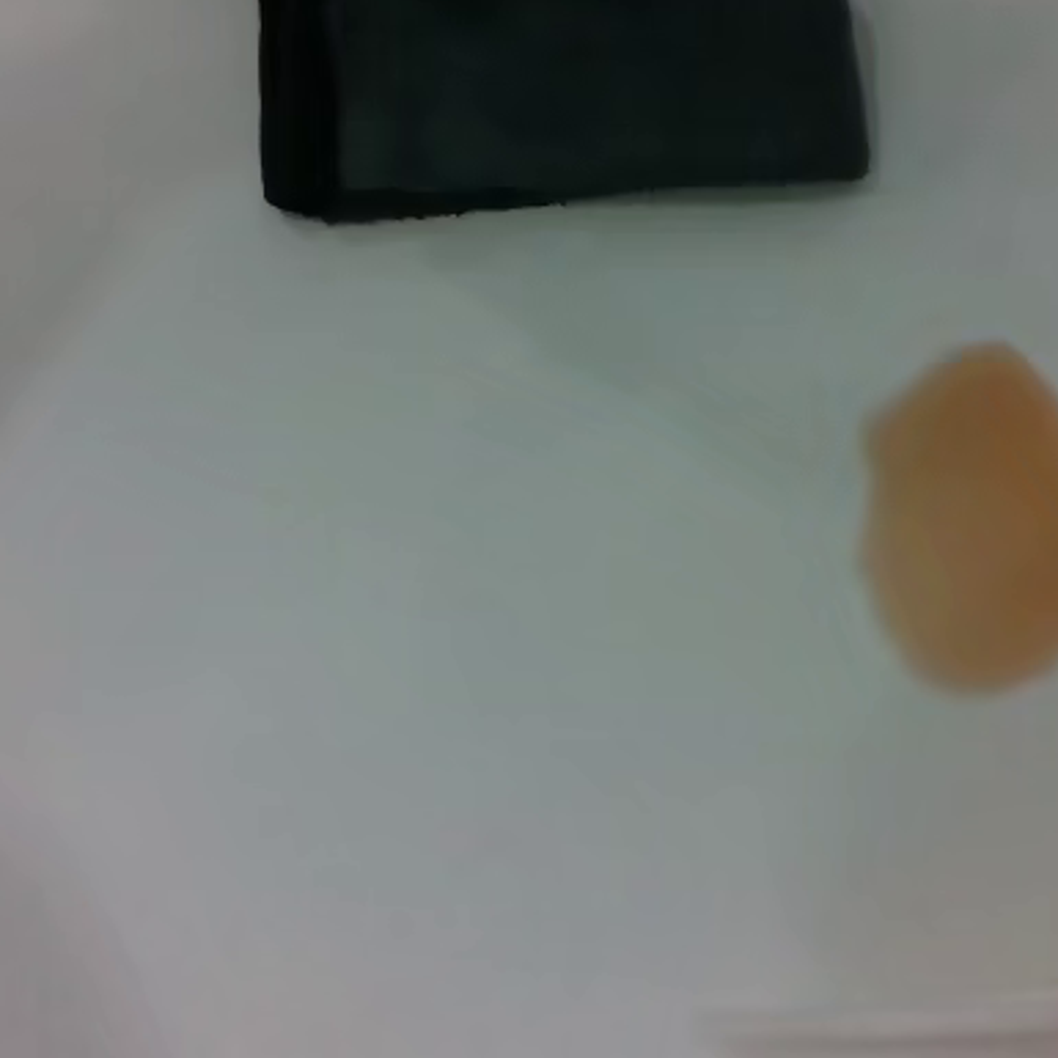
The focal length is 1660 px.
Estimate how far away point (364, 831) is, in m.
0.244
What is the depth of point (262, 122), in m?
0.295
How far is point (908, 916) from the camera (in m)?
0.230
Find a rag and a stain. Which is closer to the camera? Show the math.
Rag: pixel (553, 31), depth ~ 28.5 cm
Stain: pixel (987, 518), depth ~ 25.2 cm
Compare the depths: 25.2 < 28.5
Closer: stain
